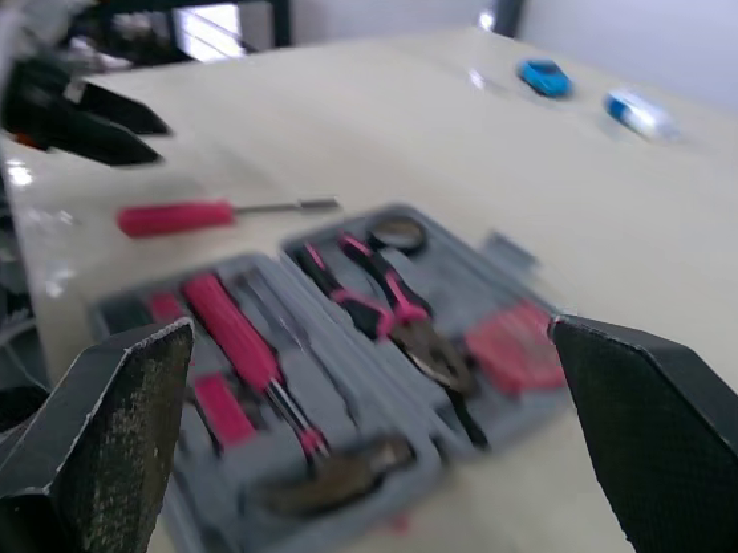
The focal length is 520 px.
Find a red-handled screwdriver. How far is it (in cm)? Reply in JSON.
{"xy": [144, 222], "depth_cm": 39.9}
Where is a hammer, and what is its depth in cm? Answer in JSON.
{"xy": [344, 475], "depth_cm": 23.1}
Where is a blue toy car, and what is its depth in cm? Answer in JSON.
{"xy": [542, 76], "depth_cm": 67.3}
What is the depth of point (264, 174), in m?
0.48
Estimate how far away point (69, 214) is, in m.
0.43
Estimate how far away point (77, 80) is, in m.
0.38
